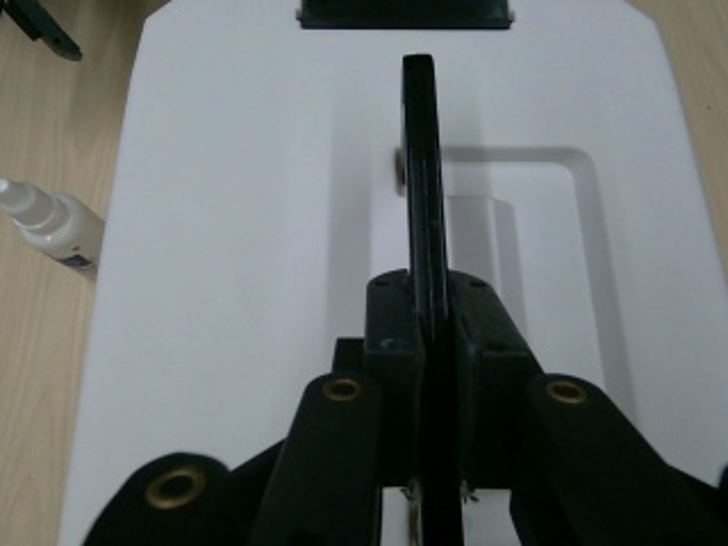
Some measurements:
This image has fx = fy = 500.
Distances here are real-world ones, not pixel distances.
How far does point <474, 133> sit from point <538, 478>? about 113 mm
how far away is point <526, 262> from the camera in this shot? about 147 mm
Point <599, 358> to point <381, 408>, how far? about 98 mm
